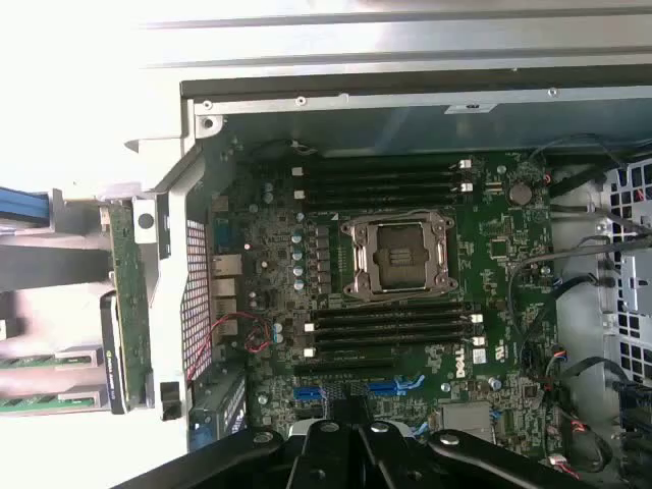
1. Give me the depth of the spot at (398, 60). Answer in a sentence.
I'd estimate 38.6 centimeters.
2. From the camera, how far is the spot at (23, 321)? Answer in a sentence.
It's about 36.4 centimeters away.
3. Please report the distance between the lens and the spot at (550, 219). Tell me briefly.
36.7 centimeters or so.
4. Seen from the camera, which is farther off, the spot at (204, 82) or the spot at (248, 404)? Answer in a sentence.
That would be the spot at (248, 404).
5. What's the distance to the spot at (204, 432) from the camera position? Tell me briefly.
24.2 centimeters from the camera.
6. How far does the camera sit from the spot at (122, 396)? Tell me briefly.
Approximately 29.6 centimeters.
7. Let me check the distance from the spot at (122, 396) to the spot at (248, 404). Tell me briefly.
approx 10.6 centimeters
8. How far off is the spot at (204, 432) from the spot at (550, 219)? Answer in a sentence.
The distance is about 33.7 centimeters.
